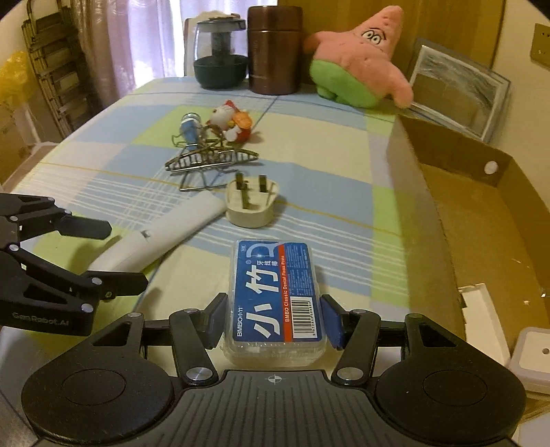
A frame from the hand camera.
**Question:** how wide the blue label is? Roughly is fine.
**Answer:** 41 mm

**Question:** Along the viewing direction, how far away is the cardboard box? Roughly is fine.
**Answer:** 177 mm

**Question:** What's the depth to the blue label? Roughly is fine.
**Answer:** 133 mm

